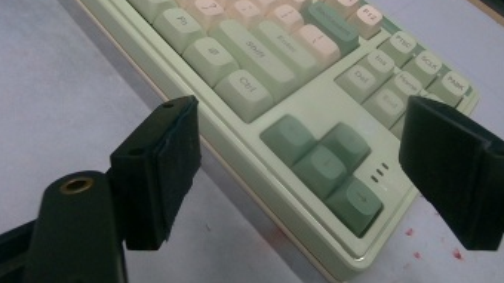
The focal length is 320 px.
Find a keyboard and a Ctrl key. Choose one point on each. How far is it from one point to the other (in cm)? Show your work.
Keyboard: pixel (239, 24), depth ≈ 16.6 cm
Ctrl key: pixel (239, 89), depth ≈ 14.2 cm
Gap across the image ≈ 3.5 cm
Depth gap = 16.6 - 14.2 = 2.4 cm
Total distance = √(gap across the image² + depth gap²) = √(3.5² + 2.4²) = 4.2 cm
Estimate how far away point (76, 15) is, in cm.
17.2
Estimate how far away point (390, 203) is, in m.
0.138
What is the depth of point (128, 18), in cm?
15.6
